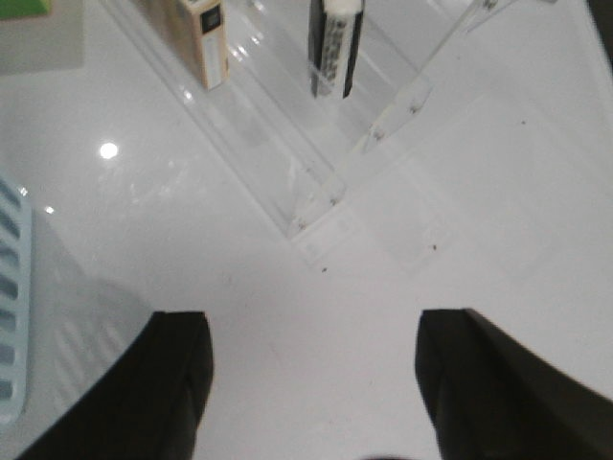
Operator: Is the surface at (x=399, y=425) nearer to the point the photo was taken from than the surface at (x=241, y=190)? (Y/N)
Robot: Y
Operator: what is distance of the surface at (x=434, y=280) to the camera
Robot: 35.7 centimeters
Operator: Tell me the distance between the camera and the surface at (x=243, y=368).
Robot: 32.5 centimeters
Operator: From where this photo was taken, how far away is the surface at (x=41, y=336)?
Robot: 32.1 centimeters
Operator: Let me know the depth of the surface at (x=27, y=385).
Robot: 31.0 centimeters
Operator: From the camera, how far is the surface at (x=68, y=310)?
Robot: 32.9 centimeters
